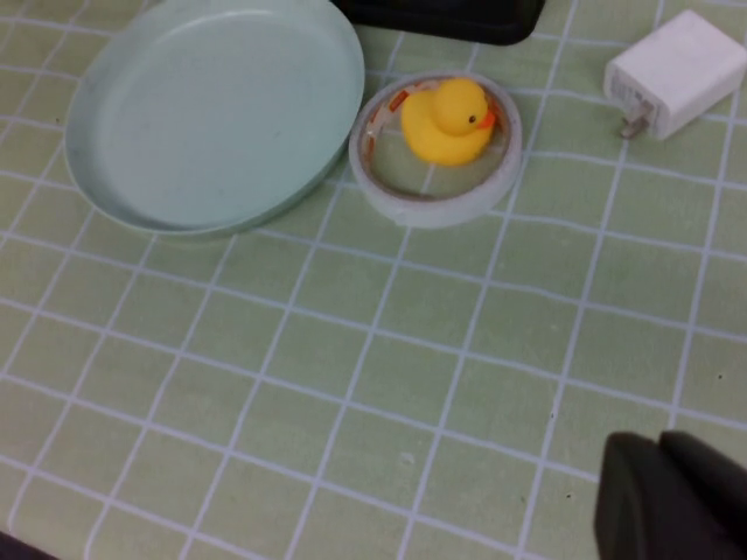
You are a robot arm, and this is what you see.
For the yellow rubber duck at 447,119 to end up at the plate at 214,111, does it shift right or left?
left
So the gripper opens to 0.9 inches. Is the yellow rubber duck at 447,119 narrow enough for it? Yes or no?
no
